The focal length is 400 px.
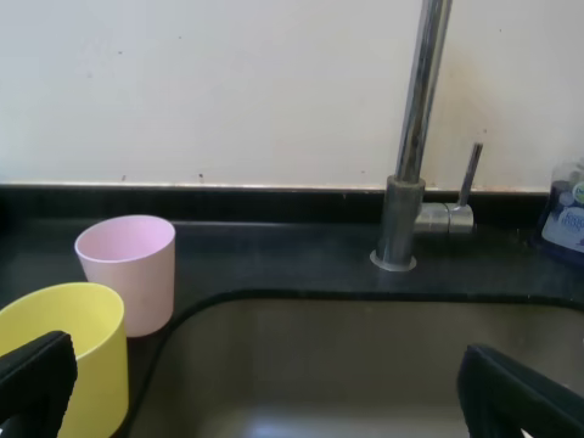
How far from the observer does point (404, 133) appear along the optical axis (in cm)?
39.2

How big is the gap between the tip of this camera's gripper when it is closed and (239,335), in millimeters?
298

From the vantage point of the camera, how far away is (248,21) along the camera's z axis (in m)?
0.442

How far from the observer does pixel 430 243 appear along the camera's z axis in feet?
1.566

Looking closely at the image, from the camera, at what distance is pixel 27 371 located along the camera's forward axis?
0.247ft

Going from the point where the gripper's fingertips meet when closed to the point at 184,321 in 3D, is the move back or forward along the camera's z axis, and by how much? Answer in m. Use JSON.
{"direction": "forward", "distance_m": 0.246}

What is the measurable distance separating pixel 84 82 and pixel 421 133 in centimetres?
38.8

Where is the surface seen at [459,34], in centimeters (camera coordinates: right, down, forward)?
(18.6, -20.6, 45.6)

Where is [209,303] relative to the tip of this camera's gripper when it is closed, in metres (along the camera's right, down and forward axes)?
(-0.073, 0.048, 0.273)

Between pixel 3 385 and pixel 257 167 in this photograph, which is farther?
pixel 257 167

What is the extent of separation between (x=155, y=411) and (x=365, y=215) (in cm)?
33.7

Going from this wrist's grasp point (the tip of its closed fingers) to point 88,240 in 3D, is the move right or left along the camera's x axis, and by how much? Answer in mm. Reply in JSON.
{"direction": "left", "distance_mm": 163}

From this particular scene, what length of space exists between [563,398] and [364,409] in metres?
0.383

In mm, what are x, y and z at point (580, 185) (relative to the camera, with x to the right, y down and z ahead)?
(312, -36, 447)

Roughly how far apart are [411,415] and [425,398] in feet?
0.073

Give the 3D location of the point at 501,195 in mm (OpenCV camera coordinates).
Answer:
(267, -30, 523)

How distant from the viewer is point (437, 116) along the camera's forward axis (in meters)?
0.494

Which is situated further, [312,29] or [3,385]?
[312,29]

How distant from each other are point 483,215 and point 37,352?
0.541 metres

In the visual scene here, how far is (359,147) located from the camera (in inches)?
19.97

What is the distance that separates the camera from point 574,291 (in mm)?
411

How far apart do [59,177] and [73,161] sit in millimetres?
32

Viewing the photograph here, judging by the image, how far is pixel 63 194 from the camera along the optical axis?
1.638 ft

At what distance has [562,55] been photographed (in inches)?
18.50

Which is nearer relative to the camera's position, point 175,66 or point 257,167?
point 175,66
